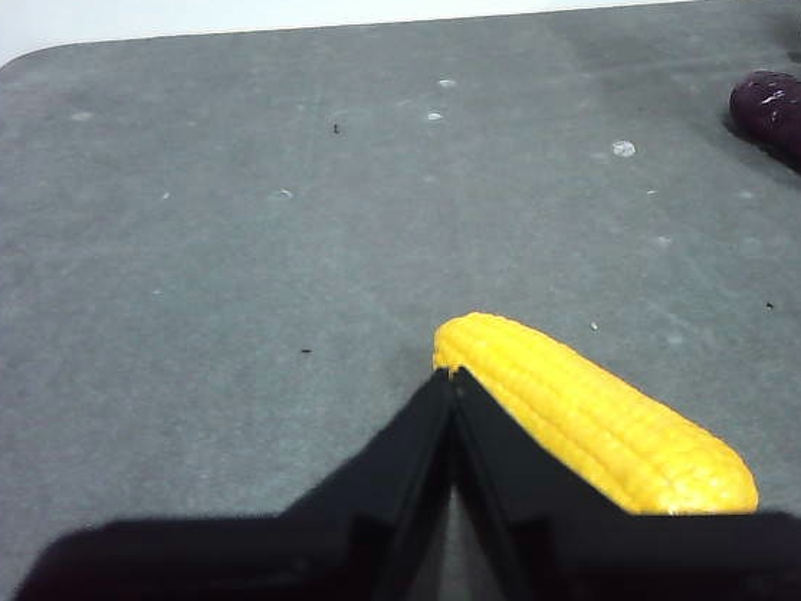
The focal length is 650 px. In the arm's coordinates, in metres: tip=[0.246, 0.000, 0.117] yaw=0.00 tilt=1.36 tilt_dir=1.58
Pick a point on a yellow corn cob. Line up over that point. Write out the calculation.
Yellow corn cob: at (623, 442)
Going straight down, the gripper lands: below the picture
Error right in the picture ≈ 0.049 m
Error up in the picture ≈ 0.049 m
Picture right, in the arm's axes = (cos(yaw), sin(yaw)) = (cos(0.00), sin(0.00)) = (1.000, 0.000)
Picture up, in the arm's axes = (-sin(yaw), cos(yaw)) = (0.000, 1.000)
Move = error right · picture right + error up · picture up = 0.049 · (1.000, 0.000) + 0.049 · (0.000, 1.000) = (0.049, 0.049) m
Goal = tip + move = (0.246, 0.000) + (0.049, 0.049) = (0.295, 0.049) m
Distance to move = √(0.049² + 0.049²) = 0.069 m
Lined up already (within 0.02 m)? 0.069 ≥ 0.02, so no
